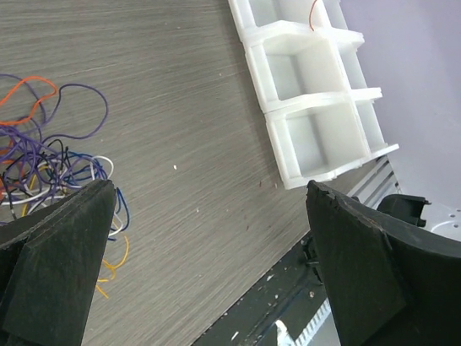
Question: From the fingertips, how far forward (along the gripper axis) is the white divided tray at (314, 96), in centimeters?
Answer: Still 30cm.

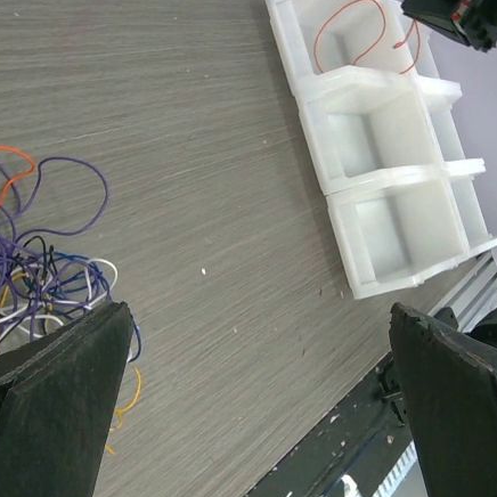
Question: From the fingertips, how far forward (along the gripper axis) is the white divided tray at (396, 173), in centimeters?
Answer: Still 31cm.

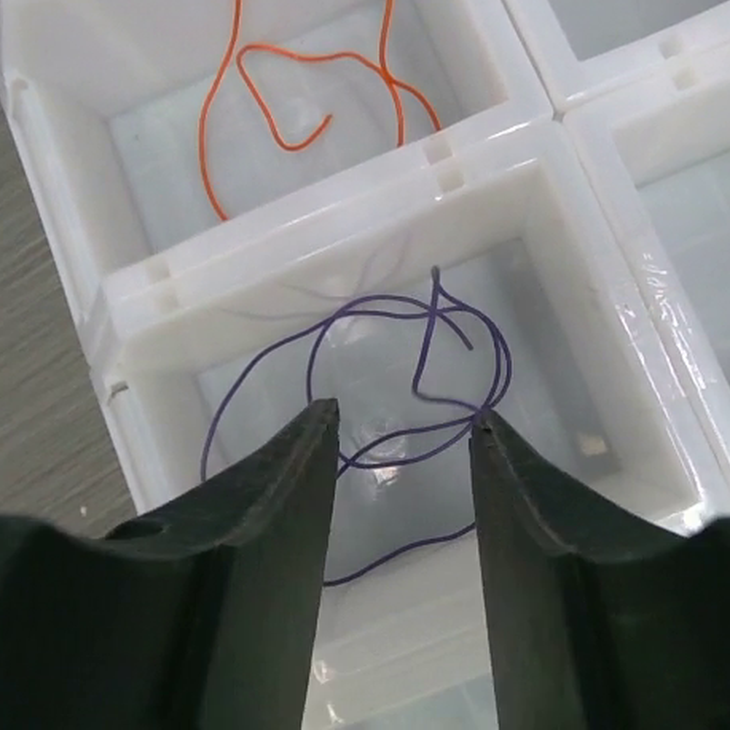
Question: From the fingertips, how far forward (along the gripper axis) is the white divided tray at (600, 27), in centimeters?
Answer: Still 18cm.

